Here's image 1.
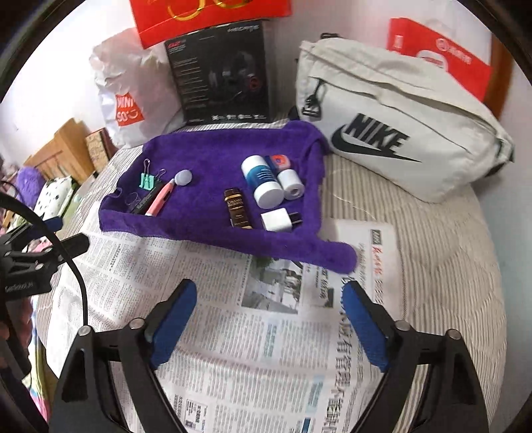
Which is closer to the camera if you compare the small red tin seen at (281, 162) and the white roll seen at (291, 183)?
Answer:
The white roll.
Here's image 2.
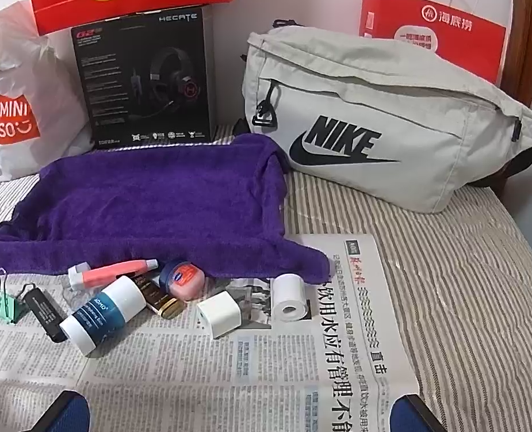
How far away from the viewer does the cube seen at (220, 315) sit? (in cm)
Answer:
Around 27.3 centimetres.
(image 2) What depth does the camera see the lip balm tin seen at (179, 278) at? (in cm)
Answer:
Around 31.2 centimetres.
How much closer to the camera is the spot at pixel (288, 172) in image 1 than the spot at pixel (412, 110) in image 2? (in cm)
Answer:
12.8 centimetres.
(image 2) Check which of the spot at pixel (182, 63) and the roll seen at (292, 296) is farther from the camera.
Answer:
The spot at pixel (182, 63).
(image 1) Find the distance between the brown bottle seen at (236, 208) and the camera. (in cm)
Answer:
Around 26.0 centimetres.
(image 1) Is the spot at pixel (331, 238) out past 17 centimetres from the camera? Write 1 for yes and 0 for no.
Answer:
1
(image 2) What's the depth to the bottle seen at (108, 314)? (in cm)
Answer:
Around 26.4 centimetres.
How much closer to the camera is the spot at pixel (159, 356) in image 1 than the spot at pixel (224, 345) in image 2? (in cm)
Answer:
21.5 centimetres.
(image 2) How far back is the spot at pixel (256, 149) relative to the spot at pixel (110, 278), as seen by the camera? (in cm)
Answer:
Around 17.0 centimetres.
